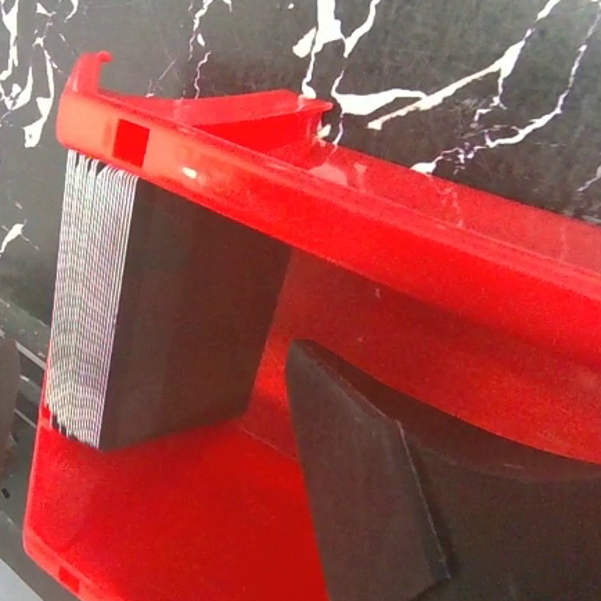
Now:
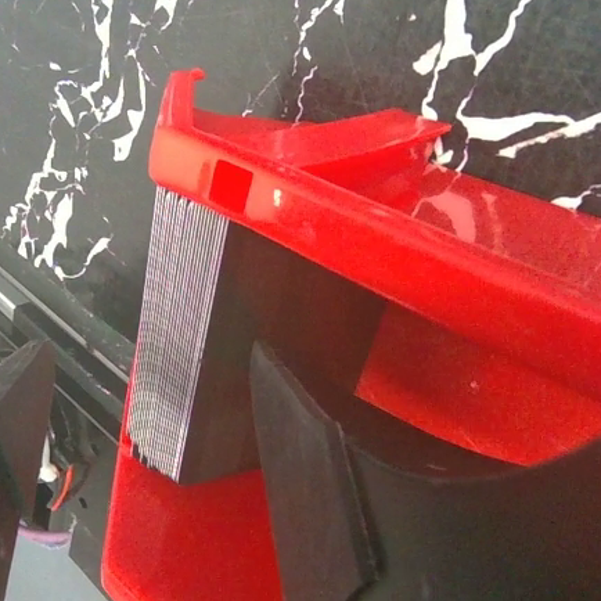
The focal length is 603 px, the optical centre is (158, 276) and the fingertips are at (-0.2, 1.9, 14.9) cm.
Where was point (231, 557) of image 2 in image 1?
[151, 520]
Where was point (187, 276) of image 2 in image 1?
[100, 243]
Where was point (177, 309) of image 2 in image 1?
[90, 279]
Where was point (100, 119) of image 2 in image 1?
[10, 107]
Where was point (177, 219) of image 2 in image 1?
[88, 190]
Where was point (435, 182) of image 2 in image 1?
[317, 154]
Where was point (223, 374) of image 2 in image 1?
[137, 340]
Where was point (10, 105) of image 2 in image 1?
out of view
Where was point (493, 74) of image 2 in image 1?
[359, 55]
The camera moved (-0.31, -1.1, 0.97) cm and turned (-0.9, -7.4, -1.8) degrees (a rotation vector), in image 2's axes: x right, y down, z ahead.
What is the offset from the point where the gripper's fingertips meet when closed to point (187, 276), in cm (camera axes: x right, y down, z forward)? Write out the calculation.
Same point in image 1: (100, 243)
Lens distortion: small
Without the rotation = (100, 243) rotated by (0.9, 7.4, 1.8) degrees = (179, 233)
Disparity in y = 233 - 276 = -43 px
Pixels from centre = 233 - 276 = -43 px
Depth = (focal length * move down - pixels from centre * move ahead) / disparity = (603 * (-1.1) - (-43) * 0.97) / (-43) = (-663.3 - (-41.71)) / (-43) = -621.59 / (-43) = 14.5 cm
Right of the camera = (x - centre x) * depth / focal length = (187 - 158) * 14.5 / 603 = 0.7 cm
Down from the camera = (y - centre y) * depth / focal length = (276 - 276) * 14.5 / 603 = 0.0 cm
Offset = (right, down, depth) - fingertips = (0.7, 0.0, 14.5) - (-0.2, 1.9, 14.9) = (0.9, -1.9, -0.4) cm
Between the fingers? maybe
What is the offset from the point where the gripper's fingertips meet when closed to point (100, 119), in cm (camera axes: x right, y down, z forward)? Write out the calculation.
Same point in image 1: (10, 107)
Lens distortion: small
Without the rotation = (10, 107) rotated by (0.9, 7.4, 1.8) degrees = (95, 97)
Disparity in y = 97 - 119 = -22 px
Pixels from centre = 97 - 276 = -179 px
Depth = (focal length * move down - pixels from centre * move ahead) / disparity = (603 * (-1.1) - (-179) * 0.97) / (-22) = (-663.3 - (-173.63)) / (-22) = -489.67 / (-22) = 22.3 cm
Right of the camera = (x - centre x) * depth / focal length = (100 - 158) * 22.3 / 603 = -2.1 cm
Down from the camera = (y - centre y) * depth / focal length = (119 - 276) * 22.3 / 603 = -5.8 cm
Offset = (right, down, depth) - fingertips = (-2.1, -5.8, 22.3) - (-0.2, 1.9, 14.9) = (-1.9, -7.7, 7.4) cm
Between the fingers? no
